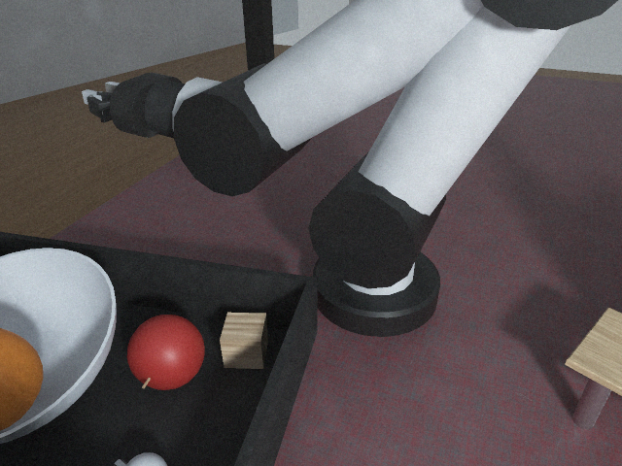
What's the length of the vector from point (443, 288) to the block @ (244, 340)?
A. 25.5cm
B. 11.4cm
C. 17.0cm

A

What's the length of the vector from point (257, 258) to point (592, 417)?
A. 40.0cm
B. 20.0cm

A

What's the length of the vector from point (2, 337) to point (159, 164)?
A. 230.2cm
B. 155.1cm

A

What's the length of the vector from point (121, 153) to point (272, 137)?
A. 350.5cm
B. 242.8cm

B

